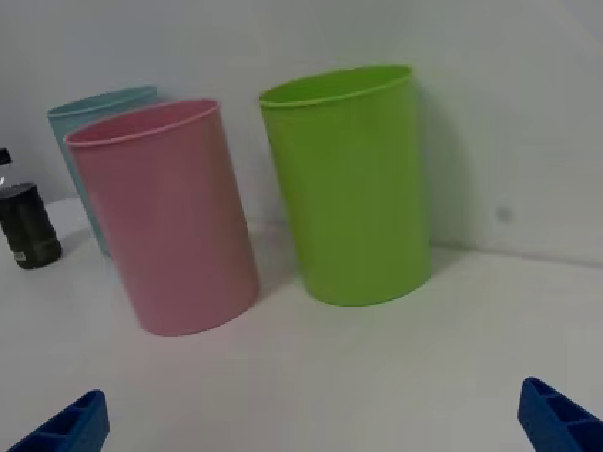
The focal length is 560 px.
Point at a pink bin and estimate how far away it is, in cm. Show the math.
Location: (167, 201)
Opposite edges: (107, 238), (238, 199)
Size in pixels = √((238 − 107)² + (238 − 199)²) = 137 px
True size ≈ 13.9 cm
Depth = focal length × true size / size in pixels = 560 × 13.9 / 137 = 56.8 cm
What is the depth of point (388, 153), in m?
0.500
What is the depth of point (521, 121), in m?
0.524
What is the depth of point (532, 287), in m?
0.536
